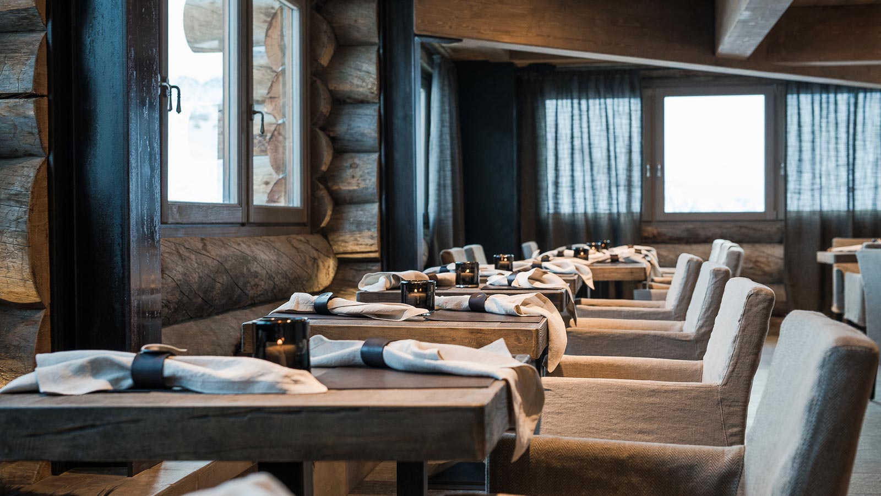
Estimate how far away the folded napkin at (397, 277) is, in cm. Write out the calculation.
Endpoints: (359, 282), (455, 278)
Physical size ~ 32.1 cm
Size in pixels = sqrt((455 - 359)**2 + (282 - 278)**2) = 96 px
Focal length ~ 810 px
Depth = focal length * physical size / size in pixels = 810 * 32.1 / 96 = 270.8 cm
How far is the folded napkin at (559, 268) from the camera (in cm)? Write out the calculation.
Endpoints: (533, 260), (593, 283)
Physical size ~ 28.2 cm
Size in pixels = sqrt((593 - 533)**2 + (283 - 260)**2) = 64 px
Depth = focal length * physical size / size in pixels = 810 * 28.2 / 64 = 356.9 cm
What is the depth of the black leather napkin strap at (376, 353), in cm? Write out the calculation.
Endpoints: (364, 363), (391, 340)
Physical size ~ 5.7 cm
Size in pixels = sqrt((391 - 364)**2 + (363 - 340)**2) = 35 px
Depth = focal length * physical size / size in pixels = 810 * 5.7 / 35 = 131.9 cm
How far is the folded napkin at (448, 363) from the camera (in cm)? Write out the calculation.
Endpoints: (312, 336), (530, 438)
Physical size ~ 35.8 cm
Size in pixels = sqrt((530 - 312)**2 + (438 - 336)**2) = 241 px
Depth = focal length * physical size / size in pixels = 810 * 35.8 / 241 = 120.3 cm
